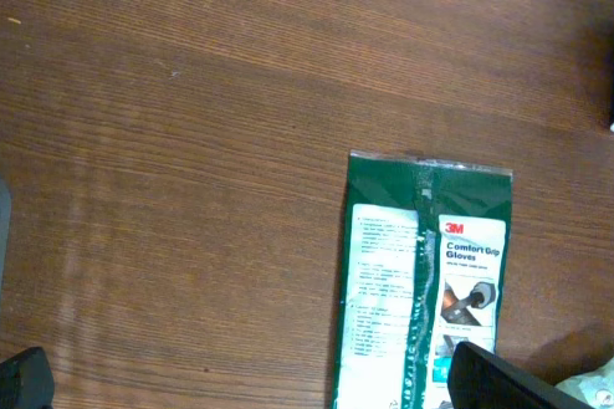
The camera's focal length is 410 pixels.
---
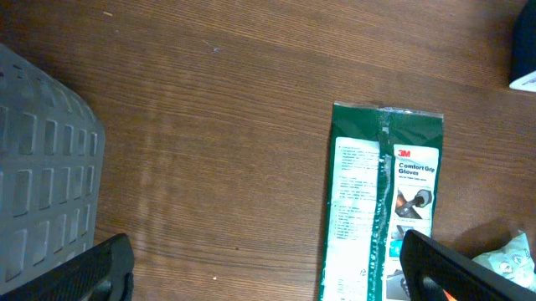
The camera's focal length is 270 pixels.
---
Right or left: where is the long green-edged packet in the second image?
right
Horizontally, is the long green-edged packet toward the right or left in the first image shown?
right
